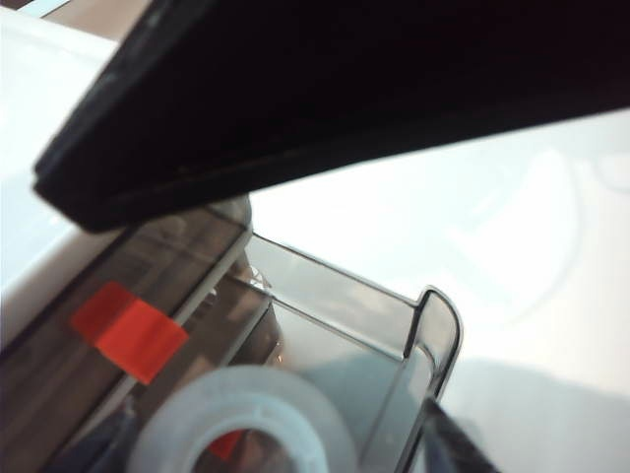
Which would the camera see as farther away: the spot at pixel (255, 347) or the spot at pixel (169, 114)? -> spot at pixel (255, 347)
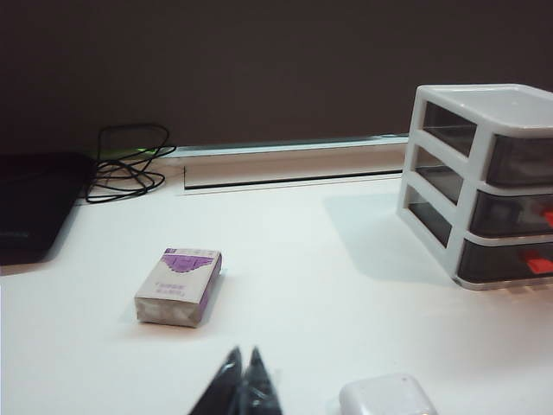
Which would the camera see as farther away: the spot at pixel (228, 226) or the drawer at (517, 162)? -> spot at pixel (228, 226)
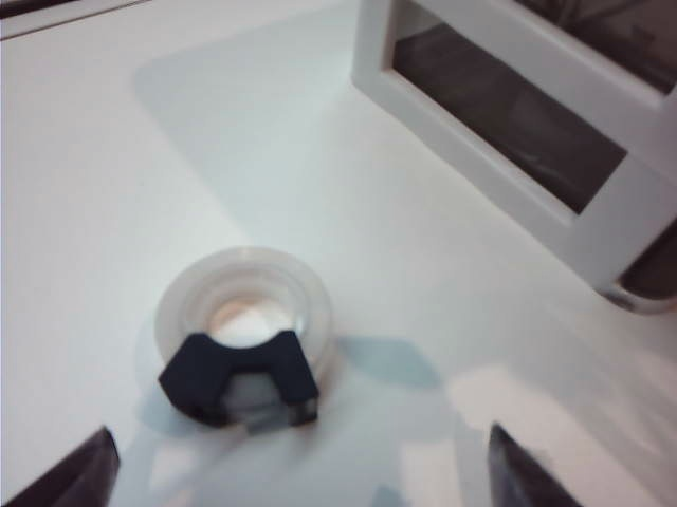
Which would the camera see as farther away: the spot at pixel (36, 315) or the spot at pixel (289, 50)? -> spot at pixel (289, 50)
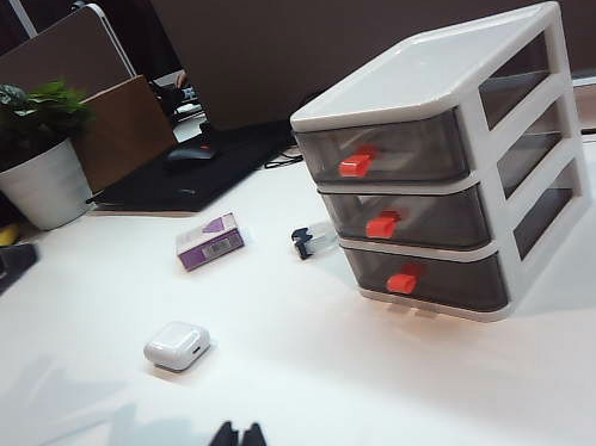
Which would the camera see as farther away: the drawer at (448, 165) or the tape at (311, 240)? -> tape
